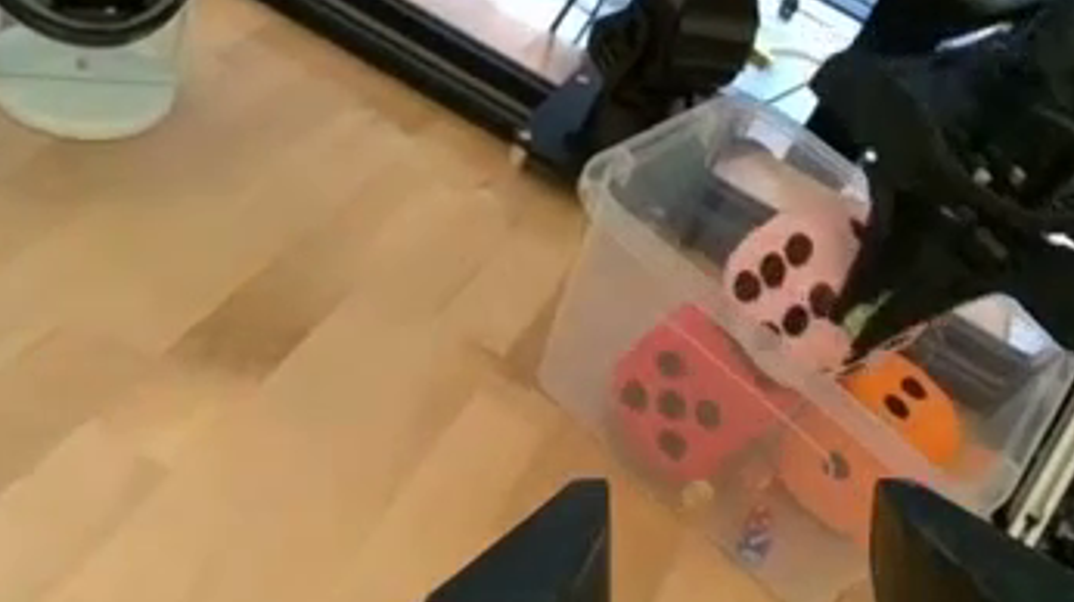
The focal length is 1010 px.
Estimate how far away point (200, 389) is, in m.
0.51
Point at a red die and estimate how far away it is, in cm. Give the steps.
Position in the image: (696, 404)
Opposite edges: (632, 351), (741, 453)
Apparent span = √((741 - 632)² + (453 - 351)²) = 149 px
Physical span ≈ 8.0 cm
Distance = focal length · physical span / apparent span = 1010 · 8.0 / 149 = 54.2 cm
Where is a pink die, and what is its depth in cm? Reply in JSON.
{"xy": [793, 259], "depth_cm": 54.3}
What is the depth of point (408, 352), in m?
0.58
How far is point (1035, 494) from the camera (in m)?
0.68
